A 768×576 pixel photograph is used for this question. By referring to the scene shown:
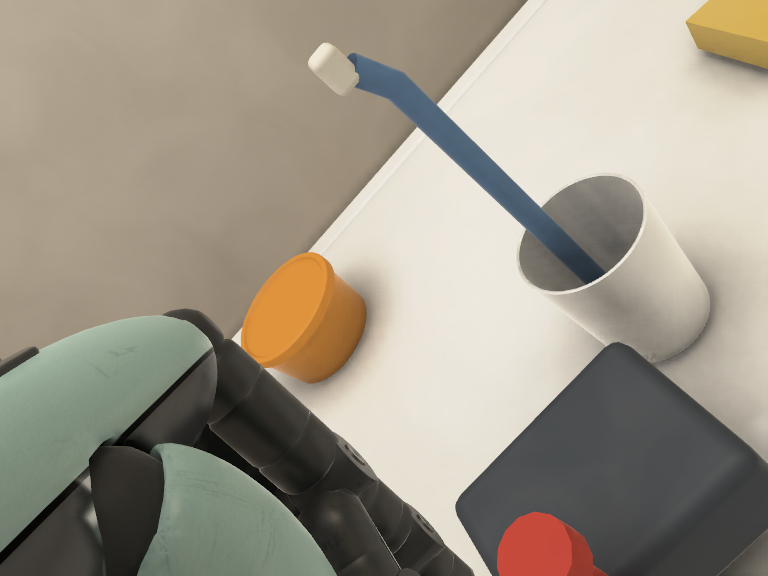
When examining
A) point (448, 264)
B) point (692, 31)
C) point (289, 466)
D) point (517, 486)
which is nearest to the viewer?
point (289, 466)

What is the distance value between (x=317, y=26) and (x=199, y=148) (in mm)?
516

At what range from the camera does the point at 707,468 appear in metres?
0.245

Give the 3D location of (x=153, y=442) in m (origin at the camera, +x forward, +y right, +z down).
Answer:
(0.085, -0.028, 0.019)

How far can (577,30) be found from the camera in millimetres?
576

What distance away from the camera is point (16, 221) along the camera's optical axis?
2041 mm

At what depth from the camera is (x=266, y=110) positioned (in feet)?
7.027

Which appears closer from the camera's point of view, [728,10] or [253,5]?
[728,10]

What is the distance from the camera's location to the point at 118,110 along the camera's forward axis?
199.6 centimetres

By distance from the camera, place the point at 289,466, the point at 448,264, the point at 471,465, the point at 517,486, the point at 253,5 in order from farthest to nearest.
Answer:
1. the point at 253,5
2. the point at 448,264
3. the point at 471,465
4. the point at 517,486
5. the point at 289,466

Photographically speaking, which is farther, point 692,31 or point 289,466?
point 692,31

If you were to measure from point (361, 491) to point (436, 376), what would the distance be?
351 mm

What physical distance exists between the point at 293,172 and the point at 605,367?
6.728ft

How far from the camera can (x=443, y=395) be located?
0.463 metres

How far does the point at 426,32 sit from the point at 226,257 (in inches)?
38.72

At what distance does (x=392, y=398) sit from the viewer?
0.497 metres

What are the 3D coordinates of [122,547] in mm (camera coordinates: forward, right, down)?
(70, -27, 26)

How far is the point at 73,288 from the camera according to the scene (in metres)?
2.193

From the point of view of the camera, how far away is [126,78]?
196.4cm

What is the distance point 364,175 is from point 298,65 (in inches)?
17.02

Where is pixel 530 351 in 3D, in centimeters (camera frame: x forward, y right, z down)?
(43.1, 9.2, 4.0)

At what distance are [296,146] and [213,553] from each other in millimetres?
2226

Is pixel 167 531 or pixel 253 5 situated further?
pixel 253 5
